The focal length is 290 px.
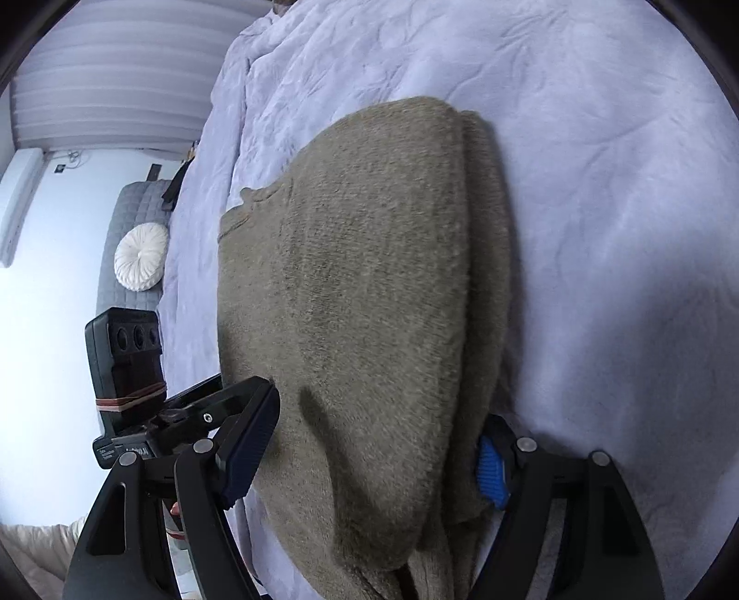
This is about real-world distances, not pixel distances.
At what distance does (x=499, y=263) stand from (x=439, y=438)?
5.5cm

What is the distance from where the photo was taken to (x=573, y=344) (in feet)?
0.221

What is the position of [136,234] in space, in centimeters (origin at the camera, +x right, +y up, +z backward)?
(-119.7, 42.3, -109.7)

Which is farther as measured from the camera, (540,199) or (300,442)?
(300,442)

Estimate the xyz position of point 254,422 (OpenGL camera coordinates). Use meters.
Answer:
(-0.039, -0.038, -0.090)

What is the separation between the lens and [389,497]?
0.081 m

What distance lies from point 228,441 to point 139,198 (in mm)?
1886

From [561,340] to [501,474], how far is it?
43mm

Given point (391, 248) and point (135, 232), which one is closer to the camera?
point (391, 248)

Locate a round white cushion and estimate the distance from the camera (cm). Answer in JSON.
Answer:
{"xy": [140, 263], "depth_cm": 109.1}

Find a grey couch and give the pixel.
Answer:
[124, 207]

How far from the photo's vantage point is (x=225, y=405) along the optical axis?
150mm

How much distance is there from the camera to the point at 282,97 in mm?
235

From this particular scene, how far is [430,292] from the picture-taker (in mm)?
74

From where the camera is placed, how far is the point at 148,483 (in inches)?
2.38

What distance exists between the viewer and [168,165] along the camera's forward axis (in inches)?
59.15

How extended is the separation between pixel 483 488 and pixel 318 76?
306mm

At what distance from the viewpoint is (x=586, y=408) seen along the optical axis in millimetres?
63

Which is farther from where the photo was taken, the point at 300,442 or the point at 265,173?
the point at 265,173

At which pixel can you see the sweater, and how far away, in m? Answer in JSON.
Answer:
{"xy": [369, 276], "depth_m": 0.087}
